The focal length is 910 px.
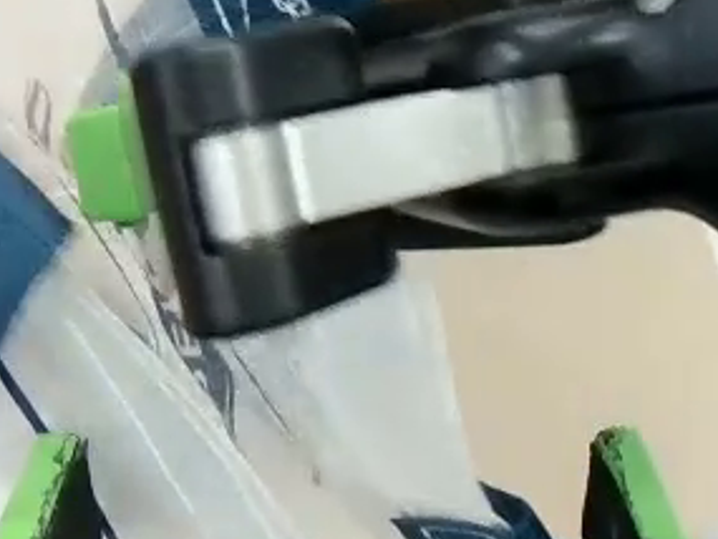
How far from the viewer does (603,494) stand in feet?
0.433

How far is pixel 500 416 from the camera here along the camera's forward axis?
1.701ft

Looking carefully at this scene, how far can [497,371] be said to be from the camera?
525 mm

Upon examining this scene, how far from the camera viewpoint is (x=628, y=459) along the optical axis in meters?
0.131

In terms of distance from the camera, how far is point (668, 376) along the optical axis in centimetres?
61.5
